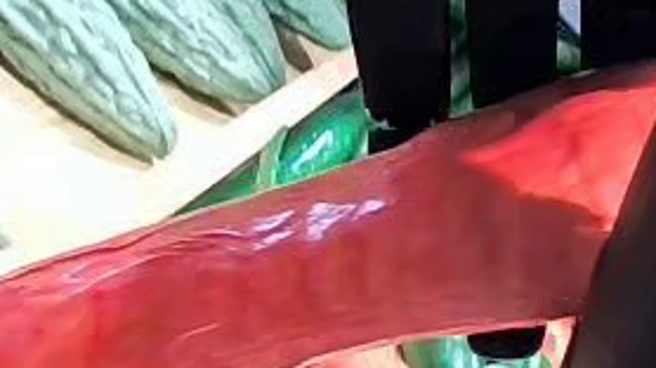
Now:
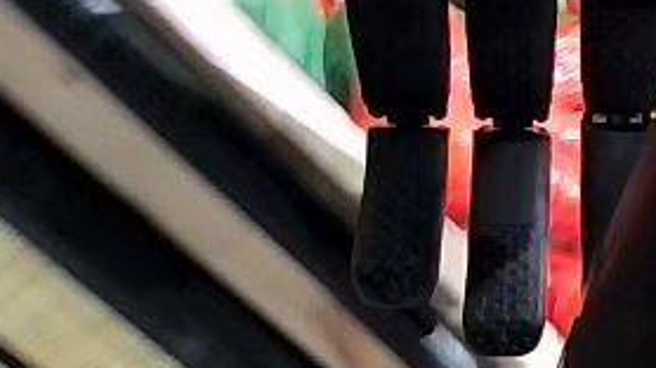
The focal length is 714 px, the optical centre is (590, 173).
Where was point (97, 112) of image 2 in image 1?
out of view
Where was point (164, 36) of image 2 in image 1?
out of view
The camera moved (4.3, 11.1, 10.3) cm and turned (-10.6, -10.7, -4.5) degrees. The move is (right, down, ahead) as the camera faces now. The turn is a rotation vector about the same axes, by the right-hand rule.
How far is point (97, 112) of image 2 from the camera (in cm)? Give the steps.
In image 1: out of view, so can't triangulate
Estimated depth ≈ 16.2 cm
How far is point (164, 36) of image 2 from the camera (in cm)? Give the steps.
In image 1: out of view, so can't triangulate
Estimated depth ≈ 15.1 cm
